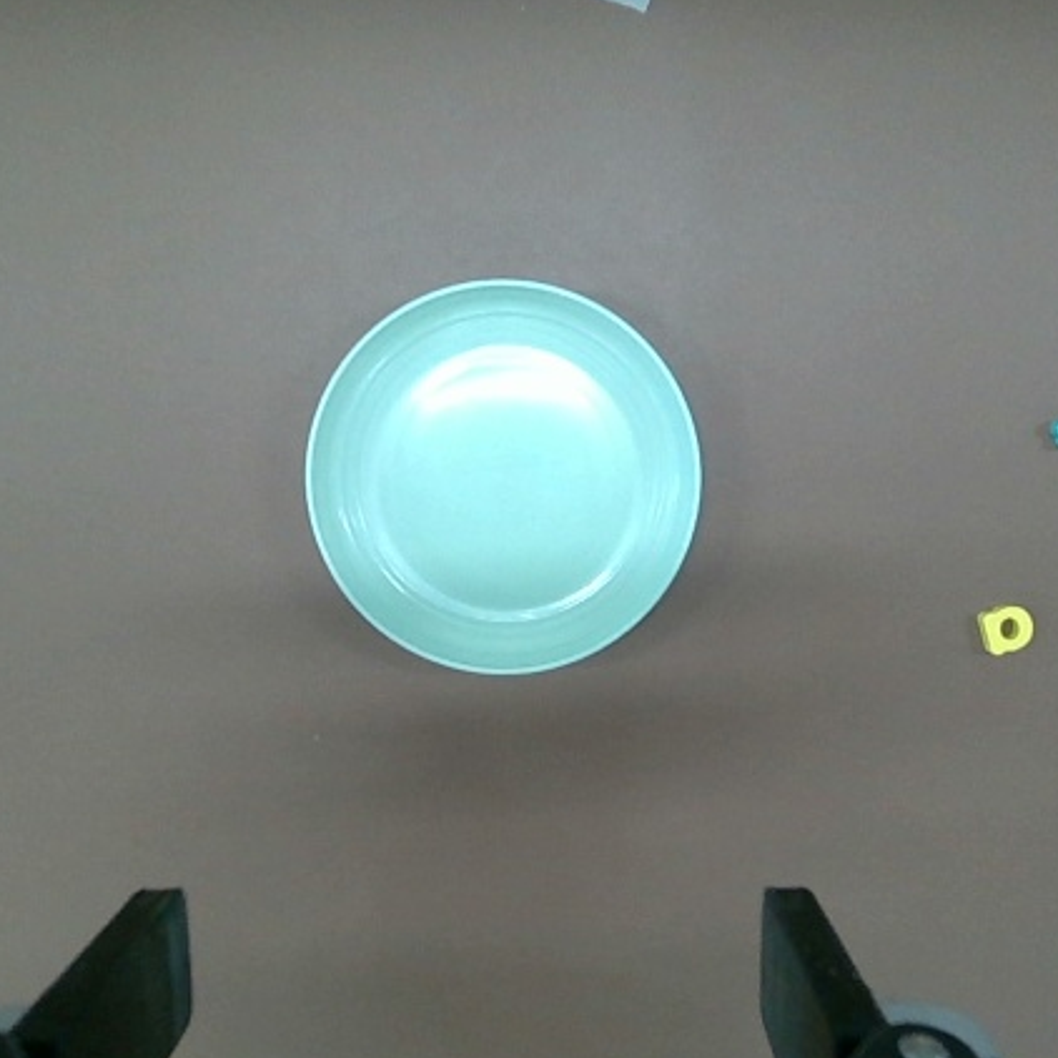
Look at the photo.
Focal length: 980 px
The width across the smooth mint plate works out to one hundred ninety-six millimetres.
Measured from the camera, the smooth mint plate is five hundred three millimetres away.
